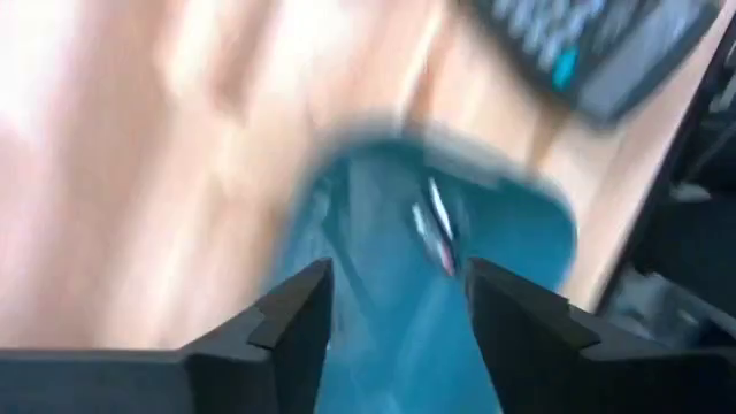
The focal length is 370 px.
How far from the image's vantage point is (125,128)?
7.59 inches

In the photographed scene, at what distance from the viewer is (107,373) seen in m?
0.035

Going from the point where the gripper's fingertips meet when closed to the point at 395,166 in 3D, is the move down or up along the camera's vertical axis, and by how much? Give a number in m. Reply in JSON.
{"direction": "up", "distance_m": 0.048}

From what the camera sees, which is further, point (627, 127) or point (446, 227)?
point (627, 127)

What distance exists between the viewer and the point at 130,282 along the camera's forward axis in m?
0.210

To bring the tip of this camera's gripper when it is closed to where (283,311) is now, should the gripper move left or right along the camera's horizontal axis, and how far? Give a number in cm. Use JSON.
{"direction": "left", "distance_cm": 2.7}

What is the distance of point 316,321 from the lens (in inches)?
3.25

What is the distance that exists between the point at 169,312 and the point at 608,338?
229 millimetres

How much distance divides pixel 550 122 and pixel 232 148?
0.220m

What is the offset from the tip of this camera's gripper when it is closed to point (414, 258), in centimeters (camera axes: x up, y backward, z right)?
(-1.4, -15.1, 2.1)

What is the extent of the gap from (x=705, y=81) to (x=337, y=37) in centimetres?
31.0

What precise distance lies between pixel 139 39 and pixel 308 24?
87 mm

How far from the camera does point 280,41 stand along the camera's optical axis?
0.206 m

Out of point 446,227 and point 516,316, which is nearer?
point 516,316

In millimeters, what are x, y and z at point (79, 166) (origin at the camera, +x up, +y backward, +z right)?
(23, -190, -150)

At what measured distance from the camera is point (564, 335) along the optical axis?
63mm

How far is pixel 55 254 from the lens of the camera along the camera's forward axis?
19.6 cm

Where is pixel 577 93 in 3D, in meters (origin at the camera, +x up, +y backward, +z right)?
(0.073, -0.230, 0.129)

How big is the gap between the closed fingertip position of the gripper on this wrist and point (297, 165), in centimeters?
13.5

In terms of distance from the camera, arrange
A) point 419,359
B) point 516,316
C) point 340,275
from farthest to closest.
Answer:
point 419,359
point 340,275
point 516,316

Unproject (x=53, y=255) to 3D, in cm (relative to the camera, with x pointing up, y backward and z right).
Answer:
(-2.4, -19.6, -16.9)

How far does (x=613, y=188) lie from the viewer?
30.4 centimetres

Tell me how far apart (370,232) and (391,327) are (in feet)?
0.239

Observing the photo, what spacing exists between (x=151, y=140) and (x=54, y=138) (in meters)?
0.043

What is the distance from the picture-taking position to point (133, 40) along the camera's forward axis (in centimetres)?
18.5

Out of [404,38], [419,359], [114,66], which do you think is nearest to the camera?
[114,66]
